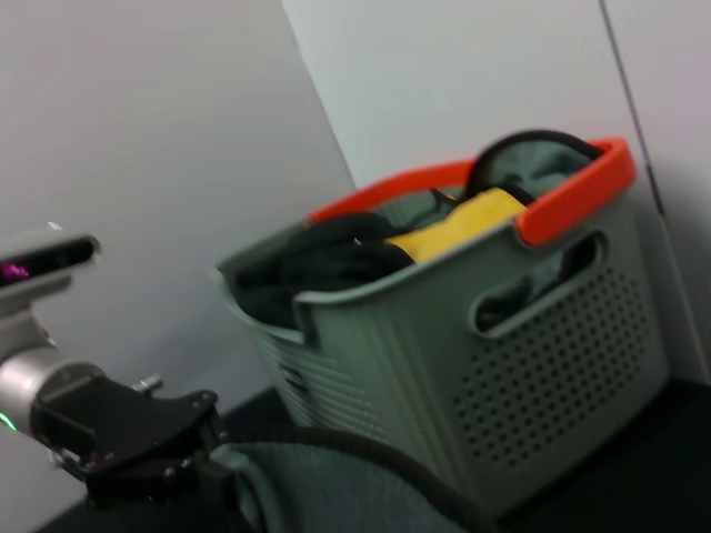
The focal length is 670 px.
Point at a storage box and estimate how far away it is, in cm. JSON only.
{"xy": [467, 345], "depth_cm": 44.0}
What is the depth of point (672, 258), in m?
0.56
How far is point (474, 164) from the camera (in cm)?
64.2
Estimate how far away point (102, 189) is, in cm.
74.9
